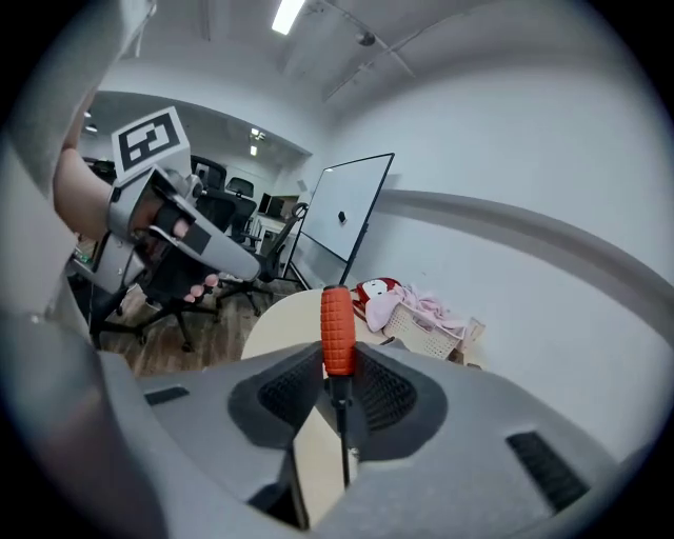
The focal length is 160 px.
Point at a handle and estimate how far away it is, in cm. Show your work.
Location: (338, 326)
Edge pixels: (338, 285), (338, 375)
Size in the image = 375 − 285 = 90 px
Physical size ≈ 6.5 cm
Depth = focal length × physical size / size in the image = 160 × 6.5 / 90 = 11.6 cm
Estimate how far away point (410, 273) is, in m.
1.047
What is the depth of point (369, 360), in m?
0.086
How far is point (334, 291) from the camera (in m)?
0.116
